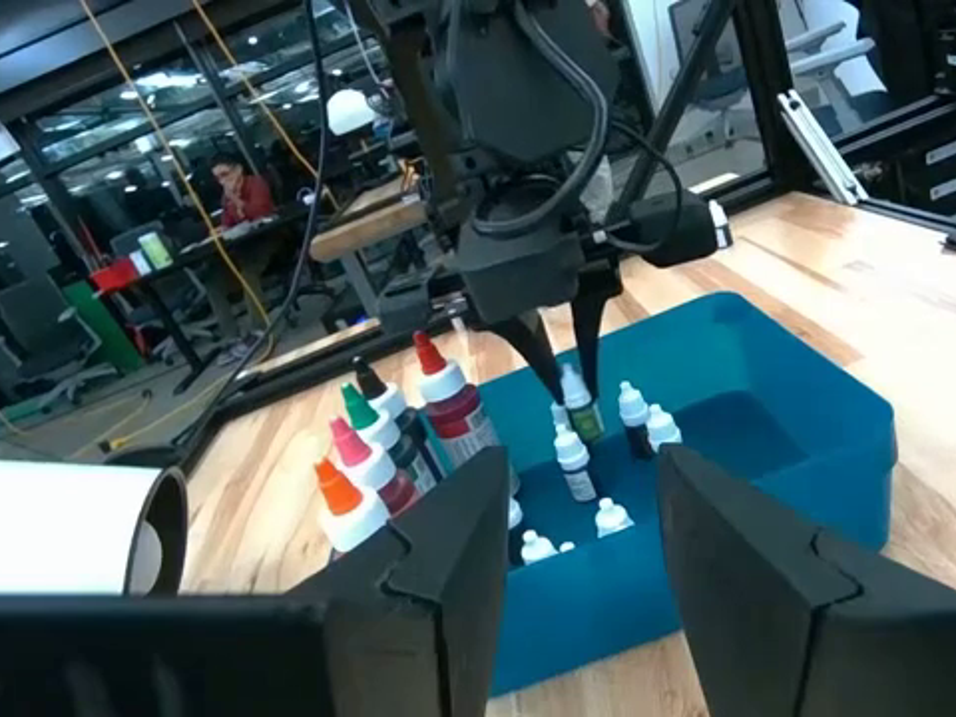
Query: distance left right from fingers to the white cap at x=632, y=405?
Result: right 2.0 inches
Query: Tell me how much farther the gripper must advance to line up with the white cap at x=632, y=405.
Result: 10.4 inches
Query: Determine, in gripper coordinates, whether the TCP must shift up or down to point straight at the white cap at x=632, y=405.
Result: down
